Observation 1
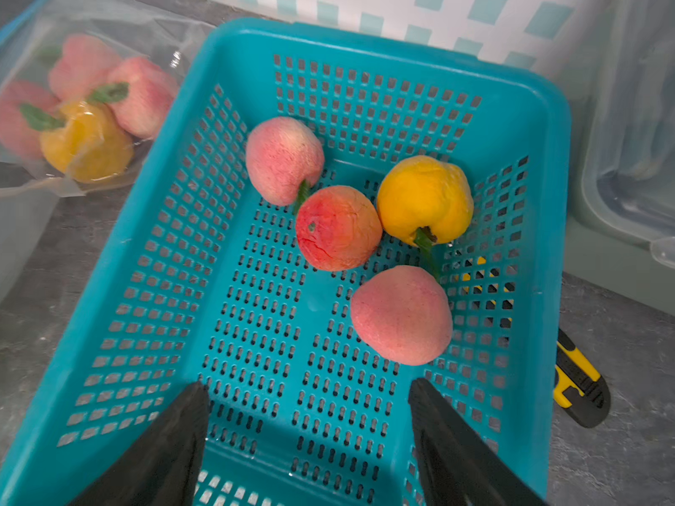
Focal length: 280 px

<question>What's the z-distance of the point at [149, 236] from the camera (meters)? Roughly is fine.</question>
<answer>0.18 meters.</answer>
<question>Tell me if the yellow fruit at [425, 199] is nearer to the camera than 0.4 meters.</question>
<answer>Yes.</answer>
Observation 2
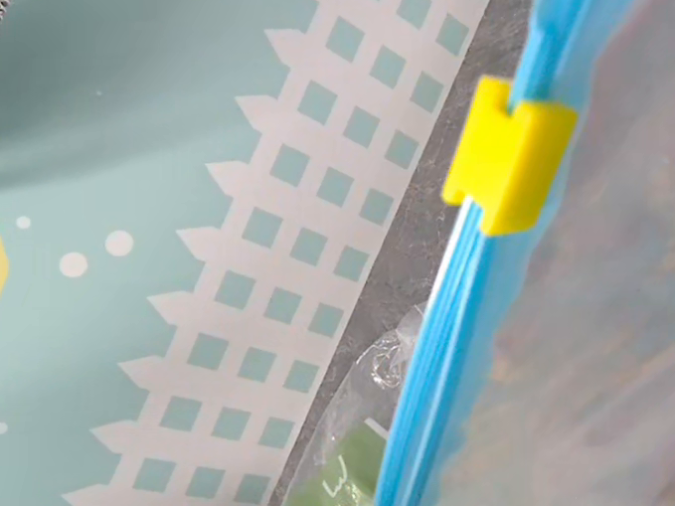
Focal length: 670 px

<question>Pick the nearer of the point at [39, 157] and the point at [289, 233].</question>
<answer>The point at [39, 157].</answer>
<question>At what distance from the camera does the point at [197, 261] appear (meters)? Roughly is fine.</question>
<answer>0.64 meters.</answer>
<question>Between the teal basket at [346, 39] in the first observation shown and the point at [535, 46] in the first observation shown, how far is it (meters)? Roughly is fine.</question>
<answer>0.27 meters.</answer>
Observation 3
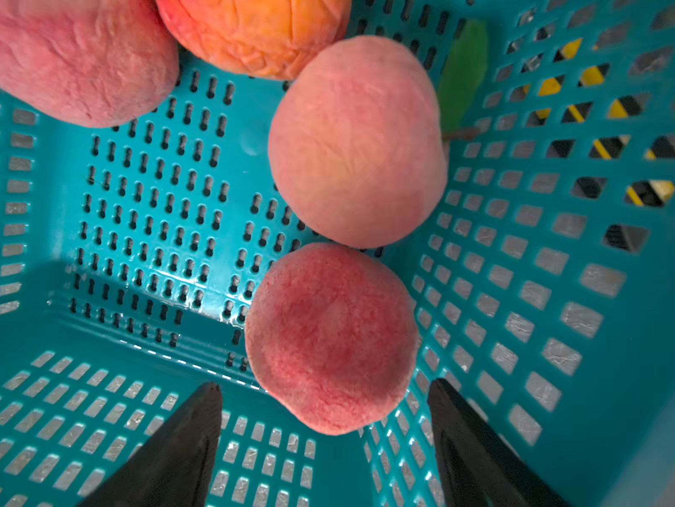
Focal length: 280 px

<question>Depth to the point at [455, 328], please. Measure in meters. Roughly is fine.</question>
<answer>0.13 meters.</answer>
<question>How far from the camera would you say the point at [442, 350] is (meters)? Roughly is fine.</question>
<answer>0.13 meters.</answer>
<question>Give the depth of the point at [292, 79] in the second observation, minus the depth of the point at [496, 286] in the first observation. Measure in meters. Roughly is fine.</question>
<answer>0.41 meters.</answer>
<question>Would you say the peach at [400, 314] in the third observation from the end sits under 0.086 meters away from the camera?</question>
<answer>No.</answer>
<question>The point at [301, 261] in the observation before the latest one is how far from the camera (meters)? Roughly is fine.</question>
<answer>0.67 meters.</answer>
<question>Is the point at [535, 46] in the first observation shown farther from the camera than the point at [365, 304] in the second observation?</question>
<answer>No.</answer>
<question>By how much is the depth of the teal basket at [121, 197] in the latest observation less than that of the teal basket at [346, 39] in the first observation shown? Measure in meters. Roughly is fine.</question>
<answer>0.06 meters.</answer>
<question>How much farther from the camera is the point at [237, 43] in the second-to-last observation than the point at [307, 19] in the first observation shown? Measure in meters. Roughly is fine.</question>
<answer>0.21 meters.</answer>
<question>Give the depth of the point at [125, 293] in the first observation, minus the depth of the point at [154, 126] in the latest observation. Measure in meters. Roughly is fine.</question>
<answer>0.03 meters.</answer>
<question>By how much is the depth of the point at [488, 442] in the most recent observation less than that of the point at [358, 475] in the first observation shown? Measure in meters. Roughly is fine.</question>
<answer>0.16 meters.</answer>
